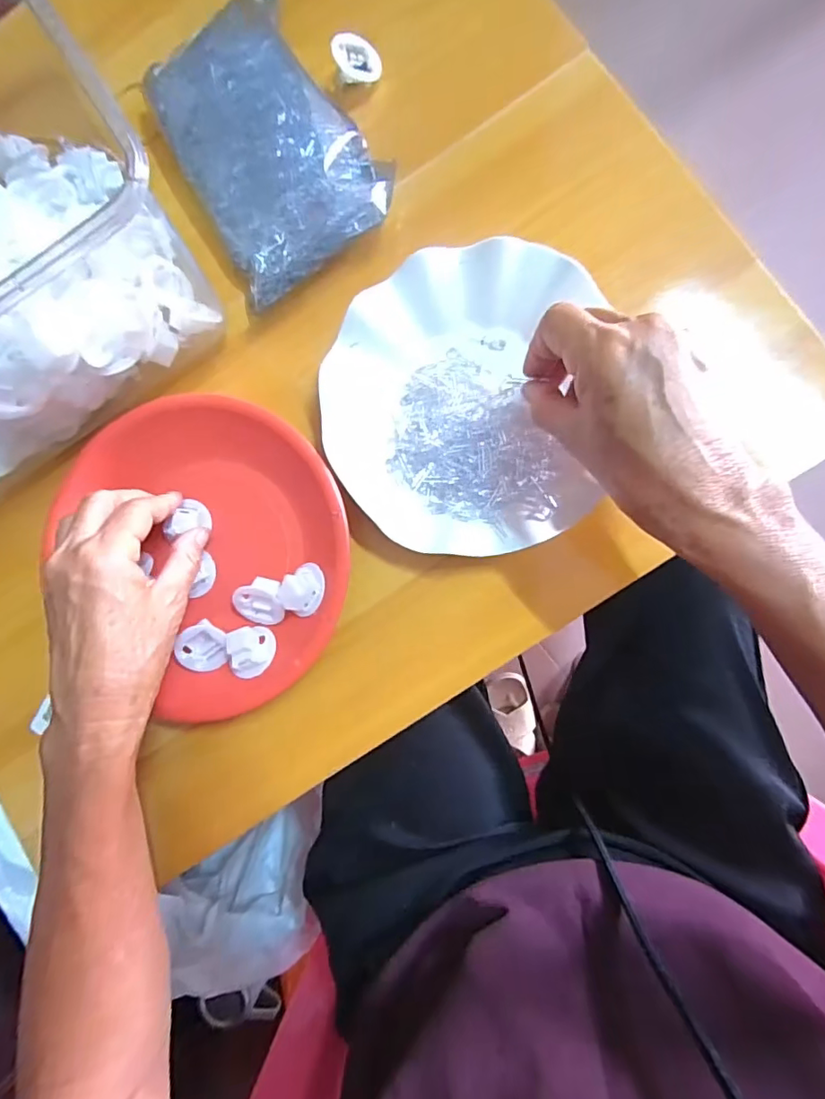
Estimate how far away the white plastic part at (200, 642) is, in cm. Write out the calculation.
Edge pixels: (173, 649), (227, 649)
Physical span ≈ 3.4 cm
Span in the image = 227 - 173 = 54 px
Focal length ≈ 530 px
Depth = focal length * physical span / span in the image = 530 * 3.4 / 54 = 33.4 cm
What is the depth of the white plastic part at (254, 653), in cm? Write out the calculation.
Edge pixels: (250, 626), (250, 680)
Physical span ≈ 3.3 cm
Span in the image = 680 - 626 = 54 px
Depth = focal length * physical span / span in the image = 530 * 3.3 / 54 = 32.4 cm
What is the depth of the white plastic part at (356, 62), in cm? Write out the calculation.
Edge pixels: (350, 32), (350, 85)
Physical span ≈ 3.6 cm
Span in the image = 85 - 32 = 53 px
Depth = focal length * physical span / span in the image = 530 * 3.6 / 53 = 36.0 cm
